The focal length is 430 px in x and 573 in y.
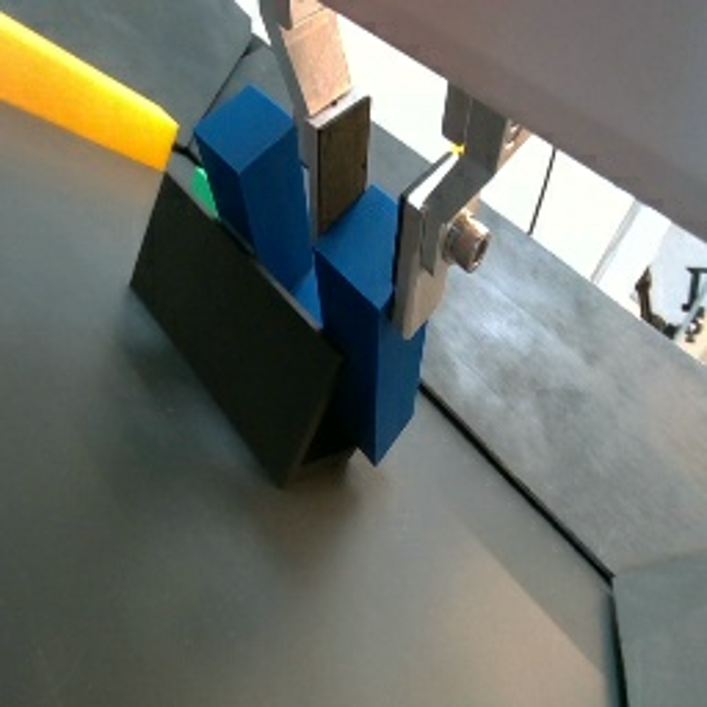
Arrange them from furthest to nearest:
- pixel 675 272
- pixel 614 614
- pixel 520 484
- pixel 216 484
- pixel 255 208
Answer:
pixel 675 272 > pixel 520 484 > pixel 614 614 > pixel 255 208 > pixel 216 484

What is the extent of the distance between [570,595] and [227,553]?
22.3 cm

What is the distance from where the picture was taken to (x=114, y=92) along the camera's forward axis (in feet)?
1.160

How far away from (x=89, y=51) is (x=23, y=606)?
461 mm

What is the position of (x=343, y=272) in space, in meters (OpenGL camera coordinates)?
(0.000, 0.020, -0.136)

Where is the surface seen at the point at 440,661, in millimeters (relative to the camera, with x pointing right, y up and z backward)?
(34, -82, -154)

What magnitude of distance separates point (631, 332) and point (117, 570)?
0.444 meters

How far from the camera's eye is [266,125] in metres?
0.170

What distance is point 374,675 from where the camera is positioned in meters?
0.133

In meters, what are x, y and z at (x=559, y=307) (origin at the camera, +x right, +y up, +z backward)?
(0.208, 0.036, -0.419)

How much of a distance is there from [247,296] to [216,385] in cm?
3.3

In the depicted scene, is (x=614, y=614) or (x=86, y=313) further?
(x=614, y=614)

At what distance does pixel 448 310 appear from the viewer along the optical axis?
0.419m

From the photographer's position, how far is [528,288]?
430mm

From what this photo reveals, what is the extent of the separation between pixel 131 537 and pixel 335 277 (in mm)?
82

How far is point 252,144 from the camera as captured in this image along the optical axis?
166 mm

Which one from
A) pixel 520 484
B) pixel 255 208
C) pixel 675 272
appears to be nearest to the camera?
pixel 255 208

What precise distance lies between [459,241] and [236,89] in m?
0.573

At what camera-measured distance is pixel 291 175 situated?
0.606 feet

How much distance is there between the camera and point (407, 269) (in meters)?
0.114

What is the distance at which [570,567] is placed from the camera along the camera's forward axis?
0.295 metres

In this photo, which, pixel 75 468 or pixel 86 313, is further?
pixel 86 313
